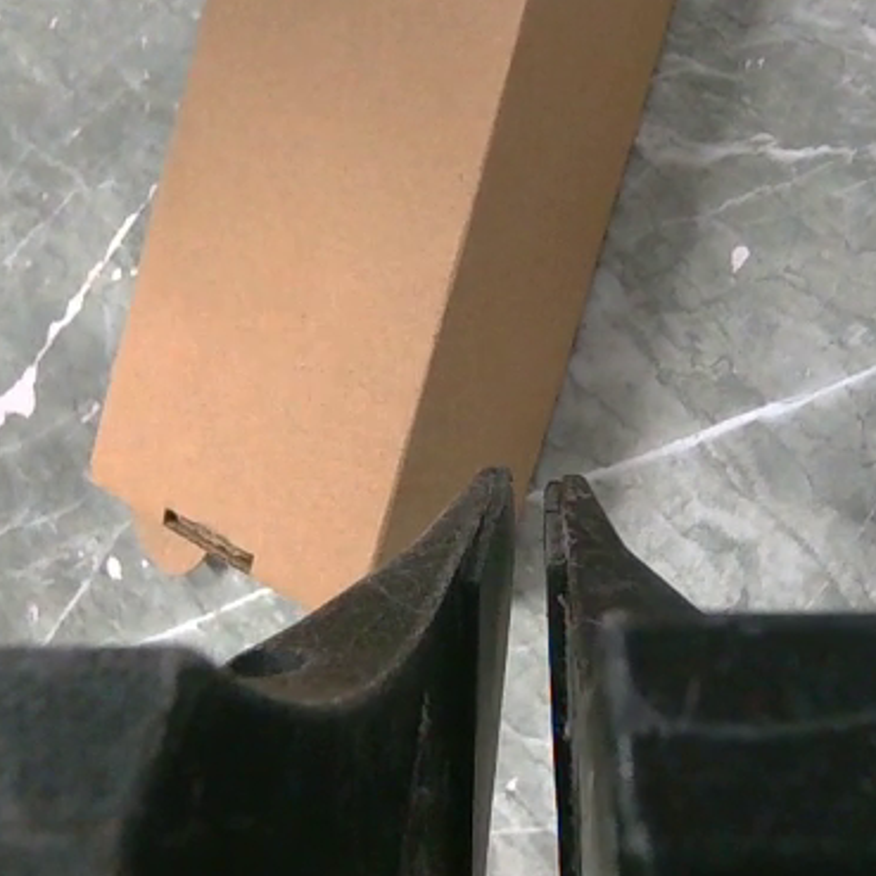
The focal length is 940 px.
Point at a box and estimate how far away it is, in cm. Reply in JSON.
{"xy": [440, 3], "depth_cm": 18.2}
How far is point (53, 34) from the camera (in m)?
0.337
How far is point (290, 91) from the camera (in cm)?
20.0
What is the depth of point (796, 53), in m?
0.199
